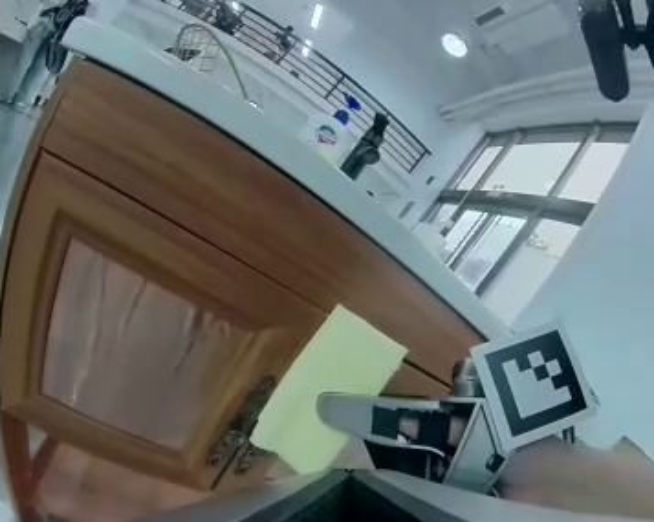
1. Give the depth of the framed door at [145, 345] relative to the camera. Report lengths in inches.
Approx. 8.5 in.
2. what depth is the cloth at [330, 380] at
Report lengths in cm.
Approx. 20.9 cm.
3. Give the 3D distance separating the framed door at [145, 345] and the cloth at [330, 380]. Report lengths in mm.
Approx. 168 mm.
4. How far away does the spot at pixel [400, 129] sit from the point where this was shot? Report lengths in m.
Approx. 6.052 m.
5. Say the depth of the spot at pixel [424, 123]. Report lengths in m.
Approx. 6.076 m.
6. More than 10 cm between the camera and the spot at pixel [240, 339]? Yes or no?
Yes.
